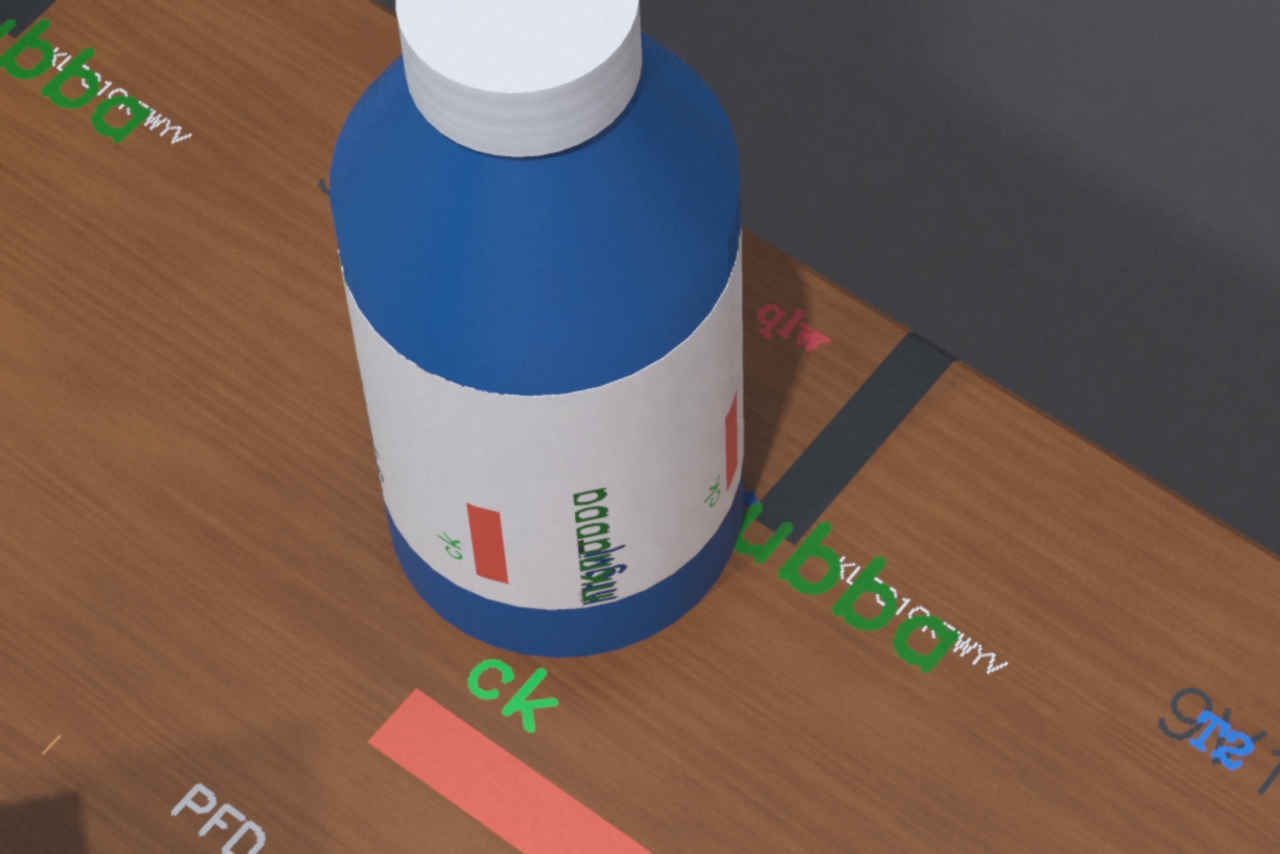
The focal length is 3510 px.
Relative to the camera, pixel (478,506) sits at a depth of 0.488 m.
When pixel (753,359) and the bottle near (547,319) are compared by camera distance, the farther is pixel (753,359).
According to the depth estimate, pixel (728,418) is 0.496 m from the camera.
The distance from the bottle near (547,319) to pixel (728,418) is 0.055 m.
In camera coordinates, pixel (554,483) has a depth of 0.479 m.
